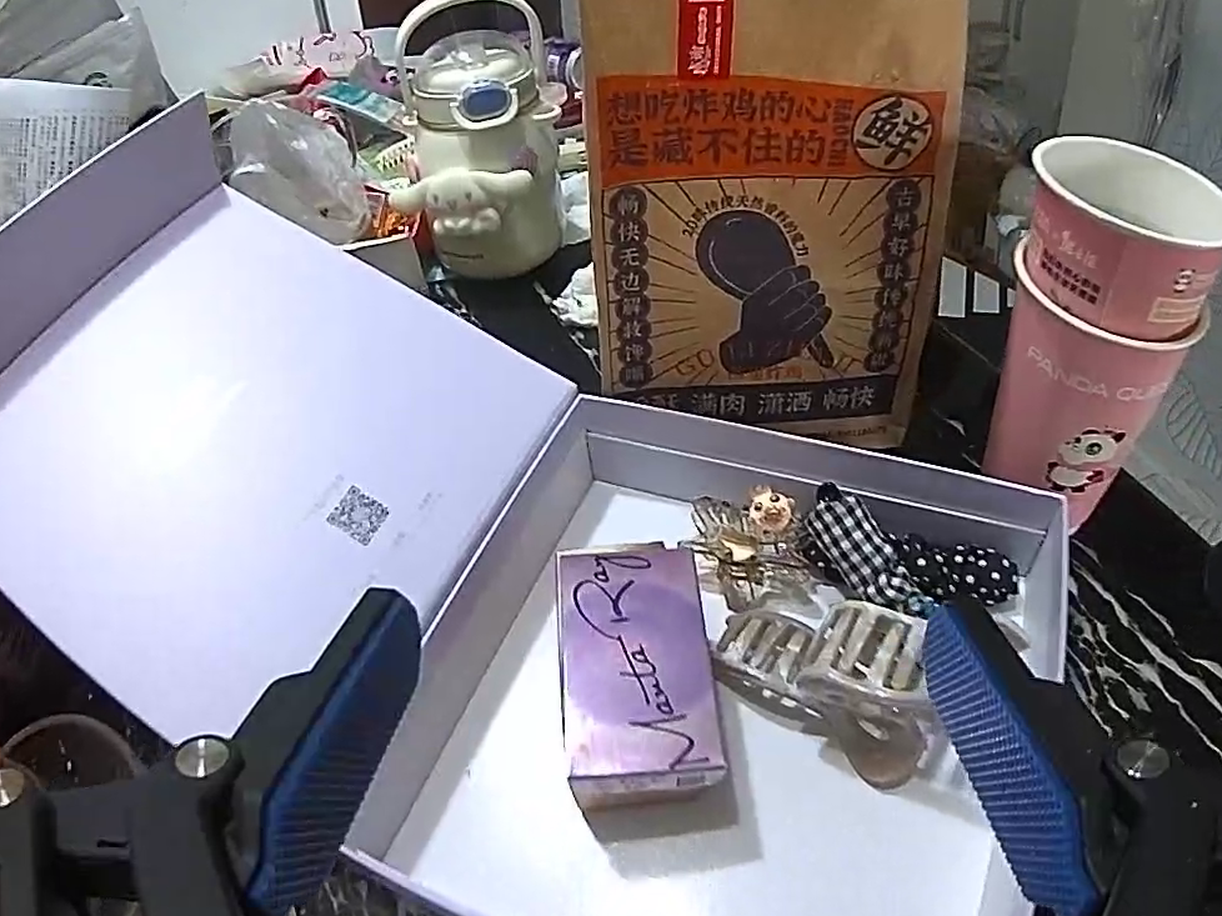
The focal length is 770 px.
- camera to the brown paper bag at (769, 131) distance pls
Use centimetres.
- 27.9 cm or so.
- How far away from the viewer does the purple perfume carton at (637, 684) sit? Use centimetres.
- That's 23.9 cm.
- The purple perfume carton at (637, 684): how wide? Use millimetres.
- 49 mm
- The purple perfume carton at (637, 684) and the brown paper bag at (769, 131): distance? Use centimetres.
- 20.5 cm
